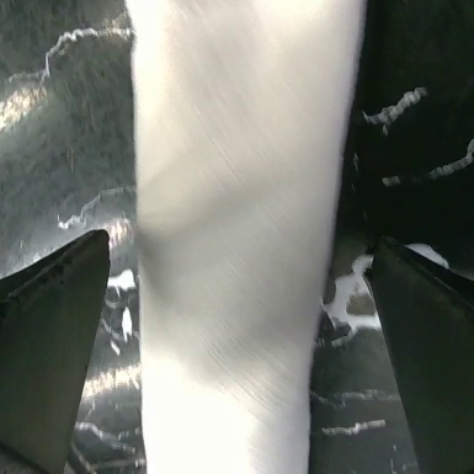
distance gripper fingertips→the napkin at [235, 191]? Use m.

0.017

